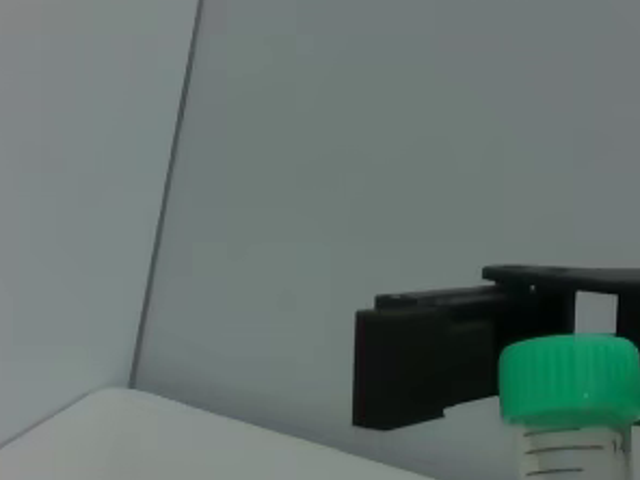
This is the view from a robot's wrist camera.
**Question:** The spot at x=375, y=132 is how far from the camera?
(a) 156.0 centimetres
(b) 79.3 centimetres
**Answer:** (b) 79.3 centimetres

**Question:** How far does the spot at x=176, y=120 lie from the point of view of this shot?
(a) 46.9 centimetres
(b) 81.3 centimetres
**Answer:** (b) 81.3 centimetres

**Question:** Guess how far the spot at x=628, y=258 is from the lens.
(a) 40.8 centimetres
(b) 76.7 centimetres
(c) 144.1 centimetres
**Answer:** (b) 76.7 centimetres

**Question:** Is the camera more than 130 centimetres away from the spot at x=100, y=388?
(a) No
(b) Yes
**Answer:** (a) No

**Question:** Need depth of the spot at x=187, y=115 from the camera.
(a) 55.8 centimetres
(b) 82.3 centimetres
**Answer:** (b) 82.3 centimetres

**Question:** Checking: how far is the spot at x=109, y=468 from my camera right now?
(a) 43.8 centimetres
(b) 117.2 centimetres
(c) 71.6 centimetres
**Answer:** (c) 71.6 centimetres

**Question:** Roughly how far is the spot at x=187, y=115 from the spot at x=357, y=180 in the actual scene?
(a) 5.6 centimetres
(b) 11.6 centimetres
(c) 23.8 centimetres
(d) 2.7 centimetres
**Answer:** (b) 11.6 centimetres

**Question:** how far away is the spot at x=357, y=180 from the camera in this shot
(a) 80.1 centimetres
(b) 37.3 centimetres
(c) 17.4 centimetres
**Answer:** (a) 80.1 centimetres

